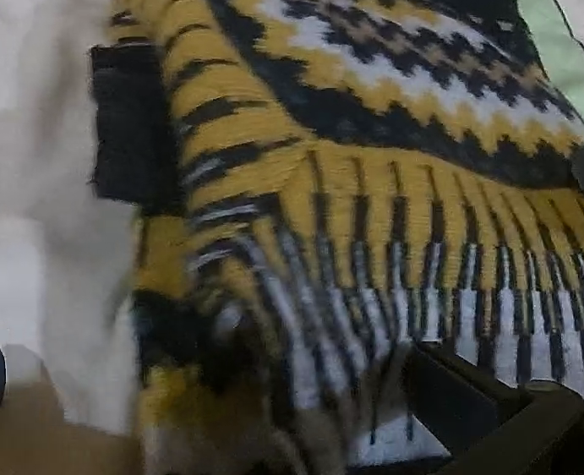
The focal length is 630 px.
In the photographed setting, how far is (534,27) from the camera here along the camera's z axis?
1.245 ft

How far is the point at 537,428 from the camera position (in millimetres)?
86

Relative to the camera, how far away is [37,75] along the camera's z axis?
0.189m

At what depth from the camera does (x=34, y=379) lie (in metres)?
0.134

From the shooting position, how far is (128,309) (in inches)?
6.03

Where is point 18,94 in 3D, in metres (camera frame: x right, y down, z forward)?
(-0.086, -0.045, 0.182)

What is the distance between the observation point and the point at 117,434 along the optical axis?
0.136 m

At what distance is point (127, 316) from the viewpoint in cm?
15.3

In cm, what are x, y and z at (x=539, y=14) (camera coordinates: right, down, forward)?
(17.6, -15.0, 39.4)

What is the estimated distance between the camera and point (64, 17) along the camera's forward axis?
209 mm

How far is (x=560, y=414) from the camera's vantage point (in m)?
0.089
